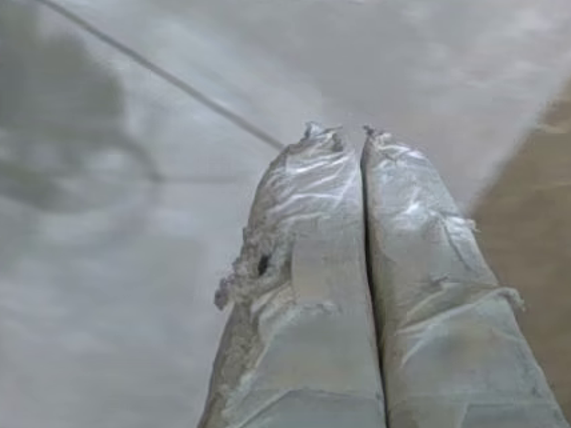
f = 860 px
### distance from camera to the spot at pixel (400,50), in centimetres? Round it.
70 centimetres.

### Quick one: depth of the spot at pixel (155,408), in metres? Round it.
0.80 metres.

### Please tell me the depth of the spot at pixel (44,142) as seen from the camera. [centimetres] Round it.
69 centimetres.

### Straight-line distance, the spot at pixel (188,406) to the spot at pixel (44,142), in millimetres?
284 millimetres.

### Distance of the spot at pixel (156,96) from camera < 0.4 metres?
No.

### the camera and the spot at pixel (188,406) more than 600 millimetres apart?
Yes.

